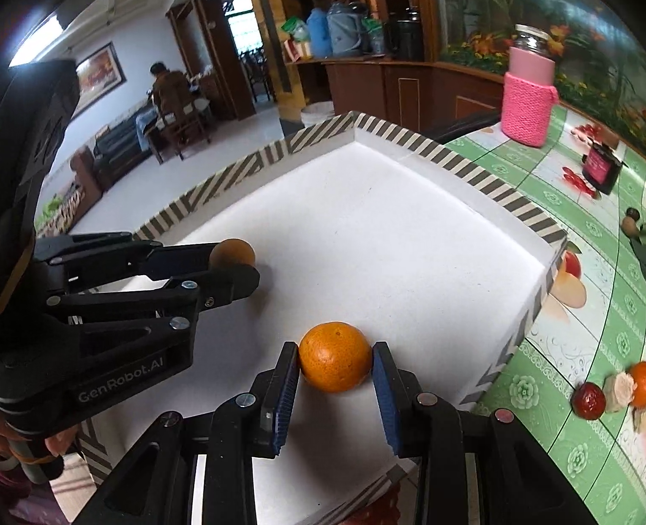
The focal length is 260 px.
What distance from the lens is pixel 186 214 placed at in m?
0.193

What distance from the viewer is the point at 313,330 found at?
0.115 metres

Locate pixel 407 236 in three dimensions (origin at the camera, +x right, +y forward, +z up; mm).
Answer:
(59, 174, 19)

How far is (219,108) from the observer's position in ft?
10.036

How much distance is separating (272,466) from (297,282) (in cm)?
11.0

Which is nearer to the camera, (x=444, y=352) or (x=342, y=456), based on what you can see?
(x=342, y=456)

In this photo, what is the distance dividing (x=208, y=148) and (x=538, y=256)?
10.349 ft

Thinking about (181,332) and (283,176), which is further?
(283,176)

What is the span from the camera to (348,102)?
132.0 cm

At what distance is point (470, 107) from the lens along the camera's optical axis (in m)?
0.928

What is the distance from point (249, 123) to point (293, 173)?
3.248 meters

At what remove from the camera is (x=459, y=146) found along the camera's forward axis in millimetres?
263

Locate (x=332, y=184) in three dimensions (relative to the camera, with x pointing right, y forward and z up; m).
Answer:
(0.008, 0.218, 0.067)

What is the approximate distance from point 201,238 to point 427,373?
0.193m

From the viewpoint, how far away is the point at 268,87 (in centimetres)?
332.6

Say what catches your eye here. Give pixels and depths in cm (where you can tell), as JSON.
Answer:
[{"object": "red fruit", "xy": [587, 401]}, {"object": "brown fruit", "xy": [233, 252], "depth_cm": 14.1}]

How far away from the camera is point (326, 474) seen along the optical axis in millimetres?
93

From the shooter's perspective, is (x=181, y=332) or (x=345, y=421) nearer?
(x=181, y=332)
